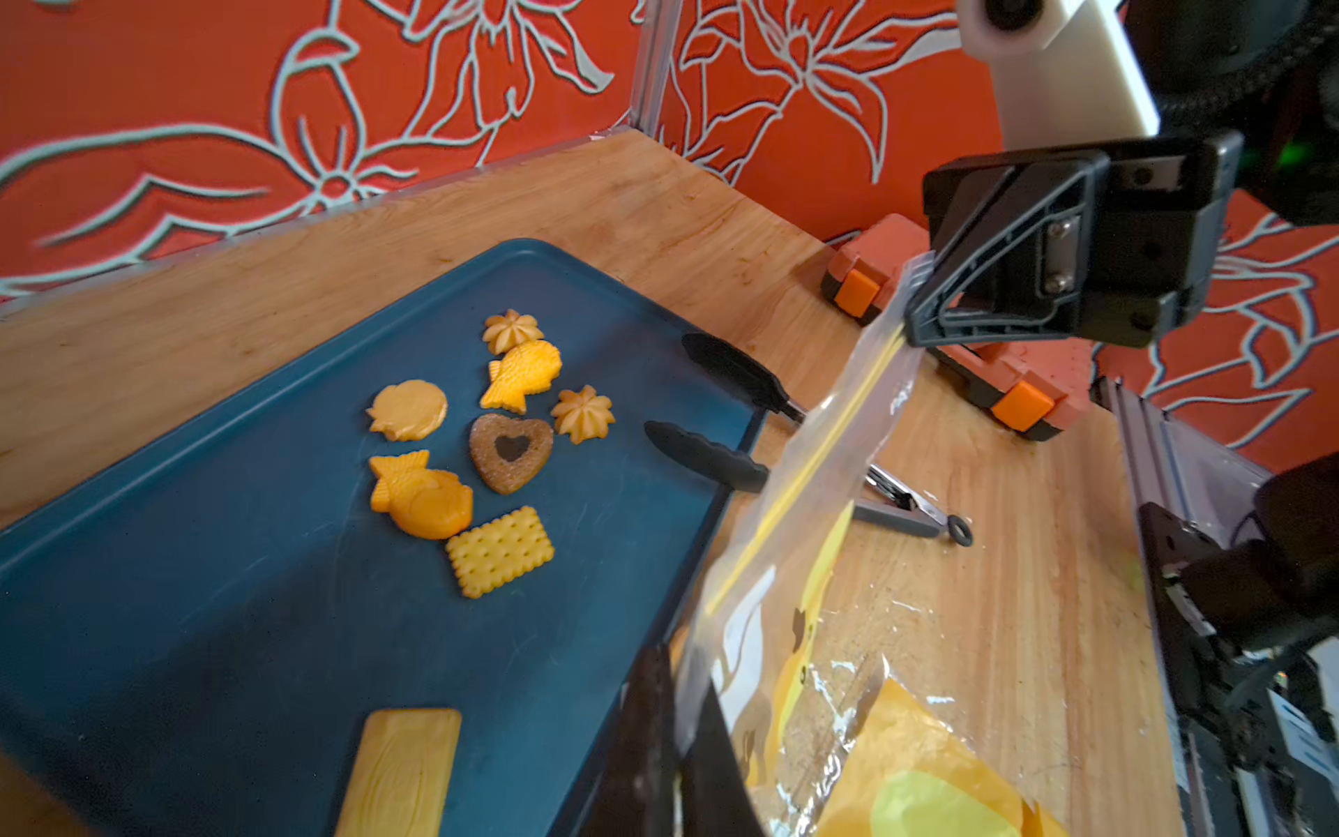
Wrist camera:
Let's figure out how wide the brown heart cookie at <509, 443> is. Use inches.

Approximately 1.8 in.

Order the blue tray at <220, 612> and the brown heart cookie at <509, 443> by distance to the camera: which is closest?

The blue tray.

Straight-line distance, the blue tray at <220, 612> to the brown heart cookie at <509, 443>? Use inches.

Approximately 5.6 in.

